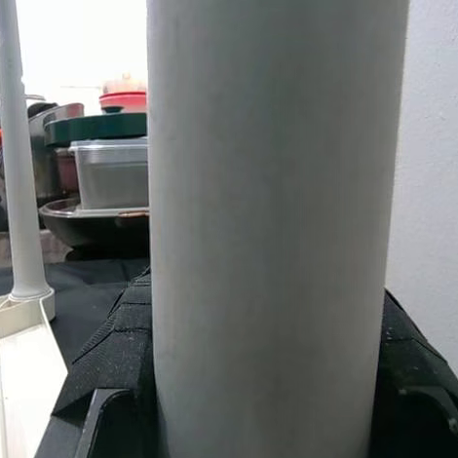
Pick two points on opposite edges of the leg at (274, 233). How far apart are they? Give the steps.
True size ~ 3.8 cm
Endpoints: (150, 233), (388, 233)
Size in pixels = 388 - 150 = 238 px
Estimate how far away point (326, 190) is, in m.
0.06
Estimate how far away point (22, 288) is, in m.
0.49
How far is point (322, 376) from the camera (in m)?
0.06
